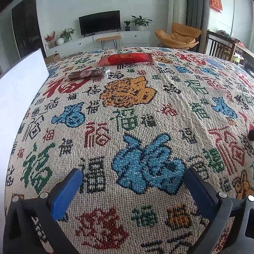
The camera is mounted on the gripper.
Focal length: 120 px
From where the camera stands, is the brown wrapped bar @ (87,75) or the woven cloth @ (150,121) closer?
(A) the woven cloth
(B) the brown wrapped bar
(A) the woven cloth
If you measured from the camera, would the red packet @ (126,59) or point (185,217) be closer?
(A) the red packet @ (126,59)
(B) point (185,217)
(B) point (185,217)
How much distance separates the camera from the long white cabinet @ (111,40)?
(A) 3546 mm
(B) 2002 mm
(C) 11126 mm
(D) 6281 mm
(B) 2002 mm
So how far away from us is the orange chair @ (179,37) in this picture?
(A) 1487 mm
(B) 932 mm
(C) 366 mm
(D) 584 mm
(A) 1487 mm
Depth to point (99,85), please.
(A) 214 mm
(B) 104 mm
(C) 24 mm
(D) 50 mm
(A) 214 mm
What distance separates point (126,131) from the camera?
(A) 588 mm
(B) 70 mm
(C) 142 mm
(D) 289 mm
(C) 142 mm
What's the depth of point (71,205) in this frame?
(A) 40 mm
(B) 89 mm
(C) 59 mm
(B) 89 mm
Find the distance between point (142,67) and the camera.
(A) 163 mm
(B) 103 mm
(C) 258 mm
(C) 258 mm
